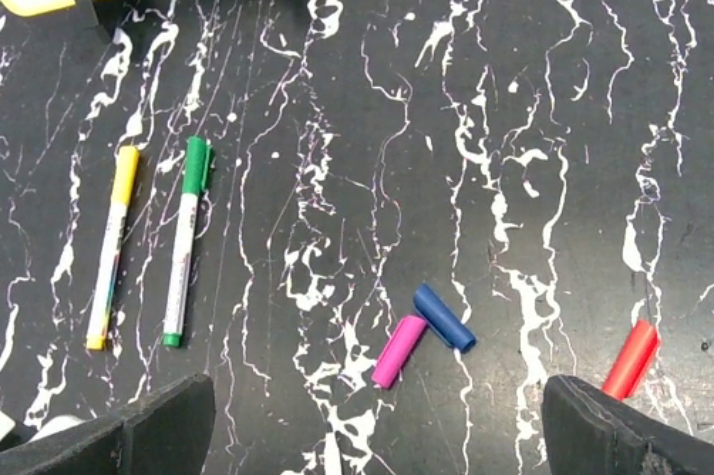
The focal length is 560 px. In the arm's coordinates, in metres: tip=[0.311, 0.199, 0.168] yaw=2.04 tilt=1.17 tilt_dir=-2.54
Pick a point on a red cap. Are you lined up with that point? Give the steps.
Red cap: pixel (630, 360)
Spot straight below the gripper: (472, 429)
Offset right in the image: about 0.080 m
Offset up in the image: about 0.029 m
Image right, in the arm's axes = (cos(yaw), sin(yaw)) = (cos(2.04), sin(2.04)) = (-0.452, 0.892)
Image up, in the arm's axes = (-sin(yaw), cos(yaw)) = (-0.892, -0.452)
Move = offset right * image right + offset up * image up = 0.080 * (-0.452, 0.892) + 0.029 * (-0.892, -0.452) = (-0.062, 0.058) m
Goal = tip + move = (0.311, 0.199) + (-0.062, 0.058) = (0.249, 0.257) m
Distance to move = sqrt((-0.062)^2 + 0.058^2) = 0.085 m
Lined up (within 0.02 m)? 0.085 >= 0.02, so no
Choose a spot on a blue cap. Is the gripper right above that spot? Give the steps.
Blue cap: pixel (443, 317)
Spot straight below the gripper: (472, 429)
Offset right in the image: about -0.011 m
Offset up in the image: about 0.057 m
Image right, in the arm's axes = (cos(yaw), sin(yaw)) = (cos(2.04), sin(2.04)) = (-0.452, 0.892)
Image up, in the arm's axes = (-sin(yaw), cos(yaw)) = (-0.892, -0.452)
Move = offset right * image right + offset up * image up = -0.011 * (-0.452, 0.892) + 0.057 * (-0.892, -0.452) = (-0.046, -0.036) m
Goal = tip + move = (0.311, 0.199) + (-0.046, -0.036) = (0.265, 0.163) m
Distance to move = sqrt((-0.046)^2 + (-0.036)^2) = 0.058 m
Lined up (within 0.02 m)? 0.058 >= 0.02, so no
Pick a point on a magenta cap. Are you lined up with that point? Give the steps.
Magenta cap: pixel (398, 350)
Spot straight below the gripper: (472, 429)
Offset right in the image: about -0.036 m
Offset up in the image: about 0.042 m
Image right, in the arm's axes = (cos(yaw), sin(yaw)) = (cos(2.04), sin(2.04)) = (-0.452, 0.892)
Image up, in the arm's axes = (-sin(yaw), cos(yaw)) = (-0.892, -0.452)
Move = offset right * image right + offset up * image up = -0.036 * (-0.452, 0.892) + 0.042 * (-0.892, -0.452) = (-0.021, -0.051) m
Goal = tip + move = (0.311, 0.199) + (-0.021, -0.051) = (0.290, 0.148) m
Distance to move = sqrt((-0.021)^2 + (-0.051)^2) = 0.055 m
Lined up (within 0.02 m)? 0.055 >= 0.02, so no
